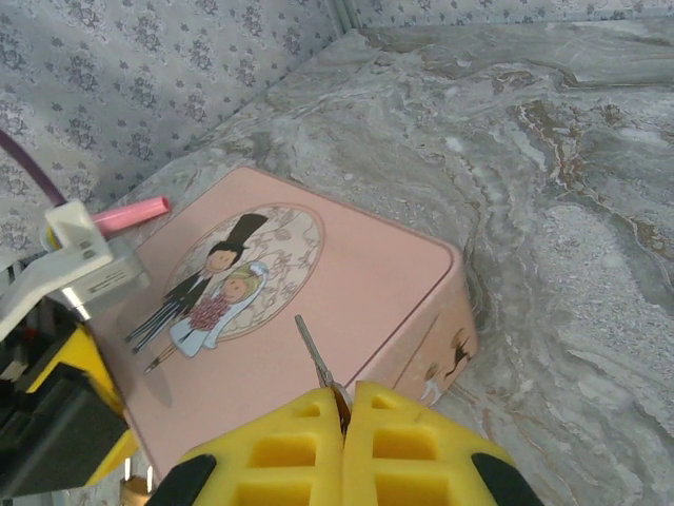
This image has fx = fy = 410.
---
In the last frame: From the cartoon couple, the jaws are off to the right as seen in the photo.
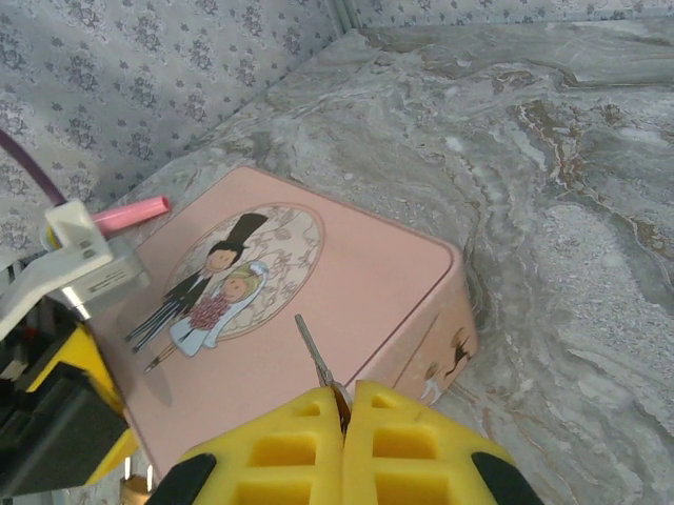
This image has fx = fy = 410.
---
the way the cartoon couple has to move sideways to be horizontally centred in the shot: right.
